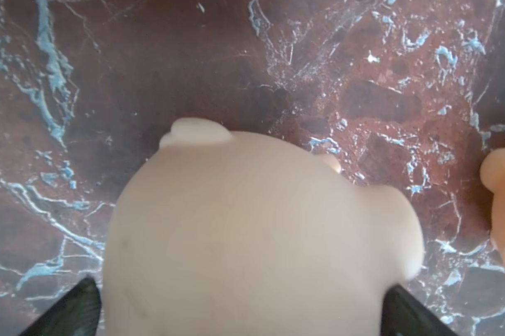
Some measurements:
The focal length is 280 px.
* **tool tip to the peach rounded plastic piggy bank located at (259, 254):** 0.033 m
